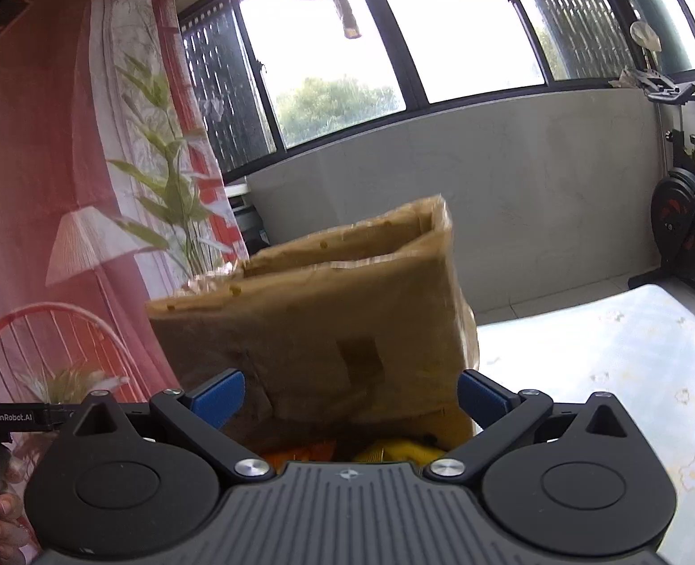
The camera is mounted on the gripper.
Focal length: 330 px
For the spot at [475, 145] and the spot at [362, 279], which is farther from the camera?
spot at [475, 145]

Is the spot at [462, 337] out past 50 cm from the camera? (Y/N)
N

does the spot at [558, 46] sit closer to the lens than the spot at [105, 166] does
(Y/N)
N

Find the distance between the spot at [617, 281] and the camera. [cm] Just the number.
132.0

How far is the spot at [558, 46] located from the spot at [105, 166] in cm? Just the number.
206.1

